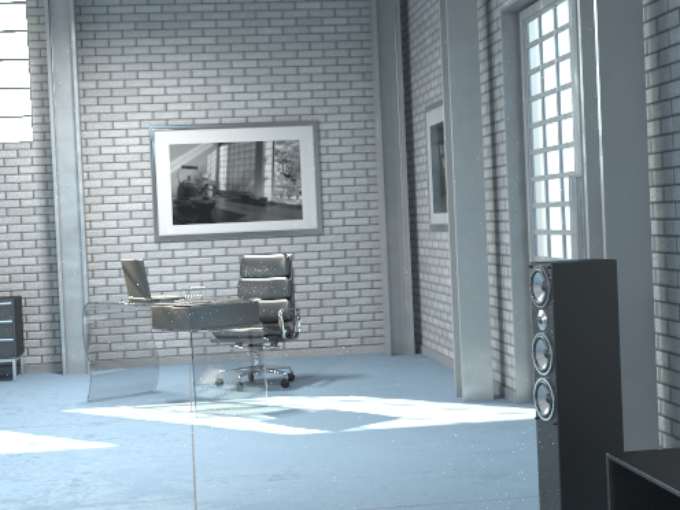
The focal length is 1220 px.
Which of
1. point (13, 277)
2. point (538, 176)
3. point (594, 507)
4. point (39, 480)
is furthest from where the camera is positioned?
point (13, 277)

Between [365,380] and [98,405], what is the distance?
2.00m

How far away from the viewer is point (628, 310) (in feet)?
16.7

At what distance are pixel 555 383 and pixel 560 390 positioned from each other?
1.1 inches

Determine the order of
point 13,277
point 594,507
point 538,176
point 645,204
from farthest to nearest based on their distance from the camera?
point 13,277
point 538,176
point 645,204
point 594,507

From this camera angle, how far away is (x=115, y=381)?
8774mm

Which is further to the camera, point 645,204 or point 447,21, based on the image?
point 447,21

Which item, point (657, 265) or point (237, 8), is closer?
point (657, 265)

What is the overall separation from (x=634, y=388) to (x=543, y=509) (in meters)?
1.17

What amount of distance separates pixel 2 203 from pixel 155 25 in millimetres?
2048

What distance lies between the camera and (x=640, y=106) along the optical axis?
5.08 m

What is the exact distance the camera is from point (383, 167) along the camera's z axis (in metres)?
10.6

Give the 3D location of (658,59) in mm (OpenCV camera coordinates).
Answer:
(1361, -834, 5190)

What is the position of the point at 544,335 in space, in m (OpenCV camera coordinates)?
(0.68, 0.26, 4.02)

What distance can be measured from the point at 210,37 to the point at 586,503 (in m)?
7.50

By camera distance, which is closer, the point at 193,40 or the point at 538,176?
the point at 538,176

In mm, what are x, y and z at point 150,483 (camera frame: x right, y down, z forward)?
(-907, 1090, 5810)

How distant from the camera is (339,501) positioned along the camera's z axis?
17.3 ft

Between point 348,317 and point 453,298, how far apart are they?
294 cm

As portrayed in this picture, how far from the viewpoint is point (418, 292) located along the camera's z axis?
10.8m

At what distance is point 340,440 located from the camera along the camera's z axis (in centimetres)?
670

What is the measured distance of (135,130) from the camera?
35.0ft

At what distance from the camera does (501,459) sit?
5.99m
